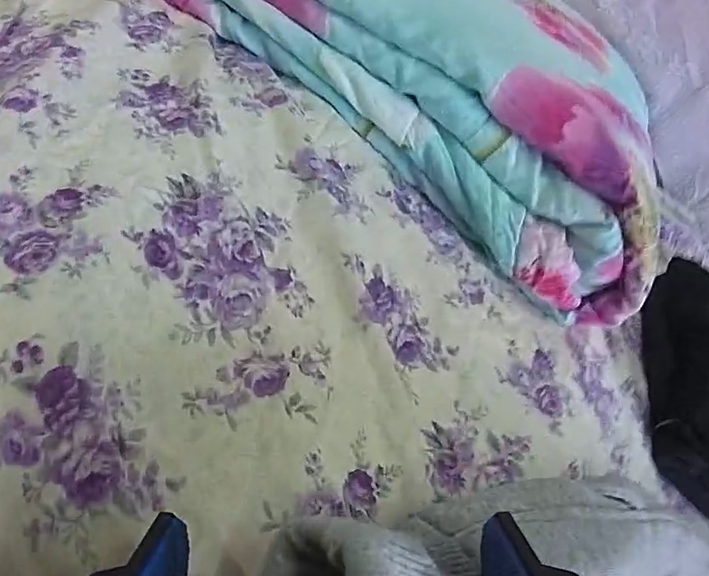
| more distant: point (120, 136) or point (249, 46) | point (249, 46) |
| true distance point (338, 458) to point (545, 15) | 43.8cm |
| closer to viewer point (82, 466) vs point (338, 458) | point (82, 466) |
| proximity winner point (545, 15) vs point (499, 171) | point (499, 171) |
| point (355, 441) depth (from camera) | 19.2cm |
